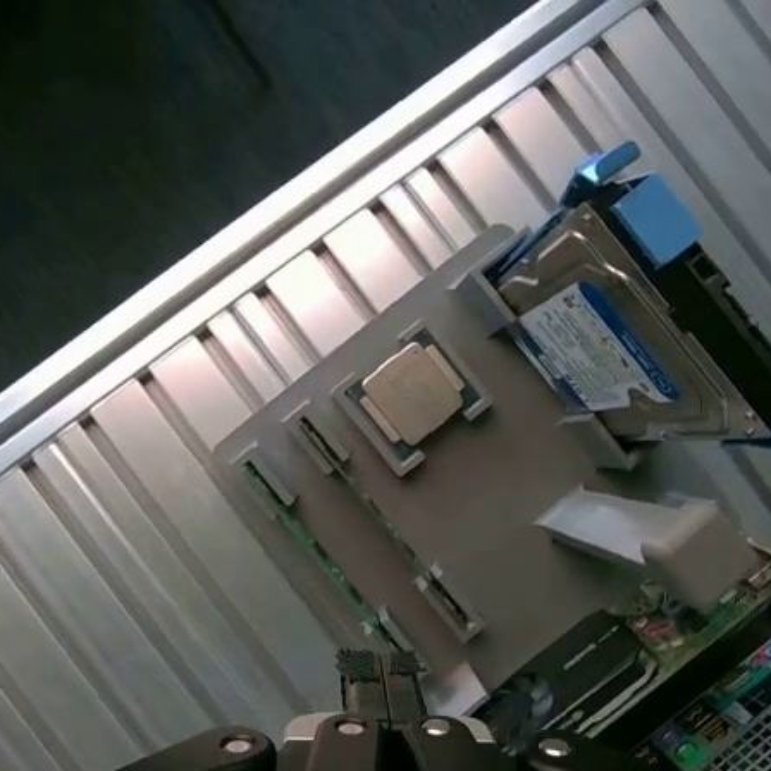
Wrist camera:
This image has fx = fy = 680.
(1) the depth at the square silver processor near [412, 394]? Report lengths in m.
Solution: Close to 0.354 meters.
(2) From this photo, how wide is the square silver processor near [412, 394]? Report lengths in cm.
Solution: It's about 5.0 centimeters across.
